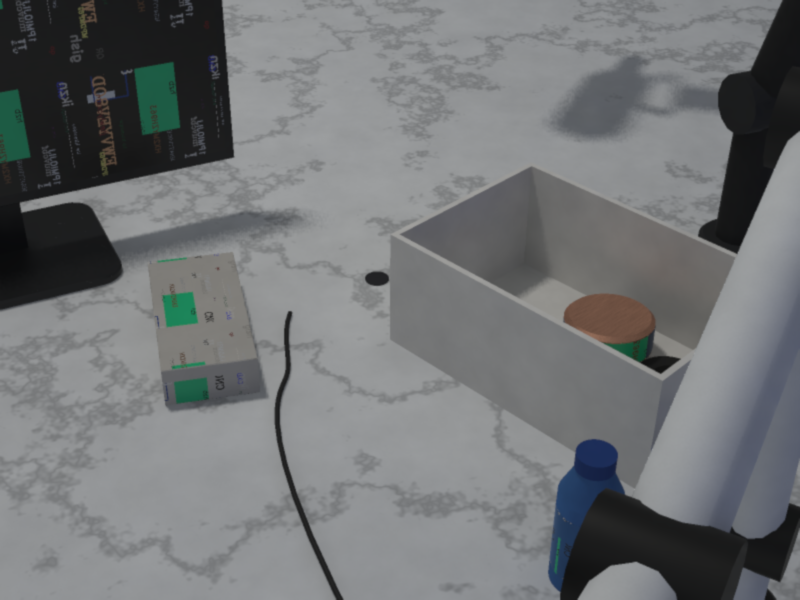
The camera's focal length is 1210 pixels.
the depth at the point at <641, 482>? roughly 48.1 cm
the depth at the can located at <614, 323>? roughly 111.3 cm
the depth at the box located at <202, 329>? roughly 111.9 cm
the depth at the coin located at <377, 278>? roughly 125.9 cm
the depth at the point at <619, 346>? roughly 109.4 cm
